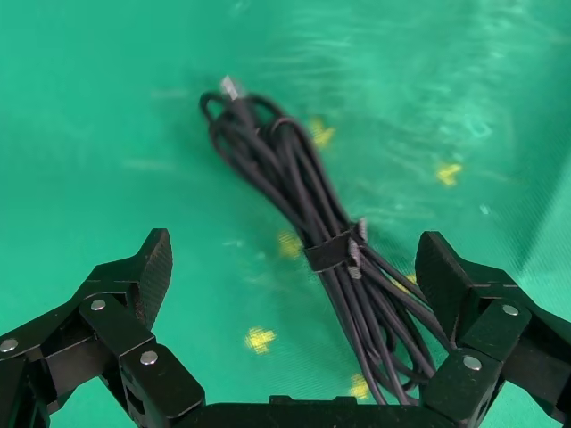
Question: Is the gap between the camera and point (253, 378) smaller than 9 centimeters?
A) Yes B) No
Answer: B) No

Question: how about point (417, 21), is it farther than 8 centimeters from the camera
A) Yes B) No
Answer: A) Yes

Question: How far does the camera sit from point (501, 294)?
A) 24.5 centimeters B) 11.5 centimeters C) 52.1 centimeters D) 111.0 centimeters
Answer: B) 11.5 centimeters

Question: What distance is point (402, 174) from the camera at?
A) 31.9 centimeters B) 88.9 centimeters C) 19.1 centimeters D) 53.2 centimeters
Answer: C) 19.1 centimeters

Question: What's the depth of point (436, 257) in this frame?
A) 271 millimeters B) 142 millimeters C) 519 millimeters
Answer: B) 142 millimeters

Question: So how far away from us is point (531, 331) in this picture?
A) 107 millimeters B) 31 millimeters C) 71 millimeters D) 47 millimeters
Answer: A) 107 millimeters

